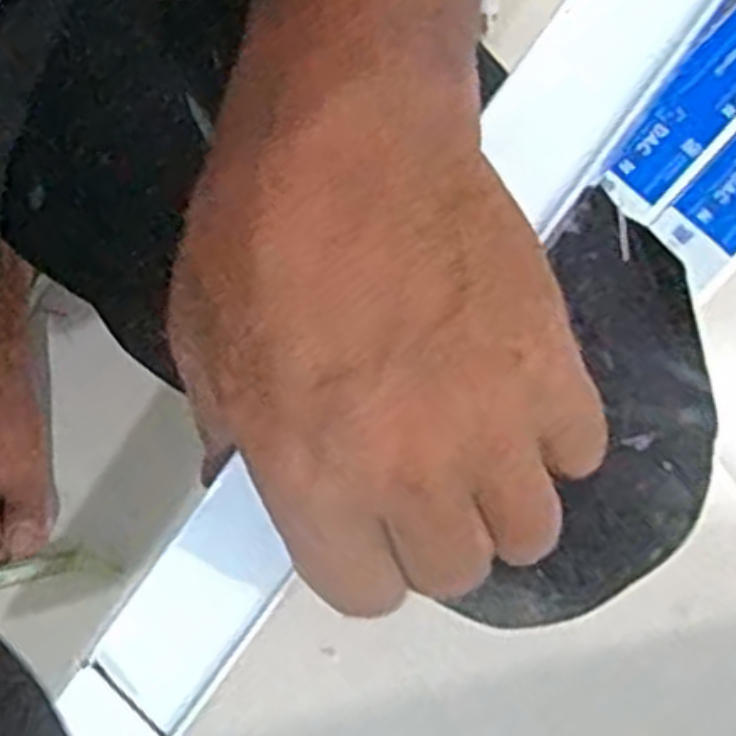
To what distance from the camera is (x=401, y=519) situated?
266 mm

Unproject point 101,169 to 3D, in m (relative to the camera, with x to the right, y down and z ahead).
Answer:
(-0.103, -0.077, 0.384)

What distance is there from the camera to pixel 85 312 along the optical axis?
27.48 inches

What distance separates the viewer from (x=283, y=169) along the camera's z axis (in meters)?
0.245

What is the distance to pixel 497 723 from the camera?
727mm

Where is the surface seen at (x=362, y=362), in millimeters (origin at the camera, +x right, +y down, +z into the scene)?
(-2, -2, 251)

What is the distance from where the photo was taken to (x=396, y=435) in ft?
0.829

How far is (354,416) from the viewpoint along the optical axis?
251mm

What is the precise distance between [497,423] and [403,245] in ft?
0.159

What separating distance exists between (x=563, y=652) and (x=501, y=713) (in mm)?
57

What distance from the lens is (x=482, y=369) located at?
10.08 inches

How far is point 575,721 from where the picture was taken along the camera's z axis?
2.412 feet

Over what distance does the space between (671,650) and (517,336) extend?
0.549 metres

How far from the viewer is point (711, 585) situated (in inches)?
30.20

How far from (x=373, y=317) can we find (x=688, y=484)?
0.162m

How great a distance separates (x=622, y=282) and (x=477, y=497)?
131 millimetres

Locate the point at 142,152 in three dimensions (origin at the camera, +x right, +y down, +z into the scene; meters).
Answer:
(-0.086, -0.082, 0.379)
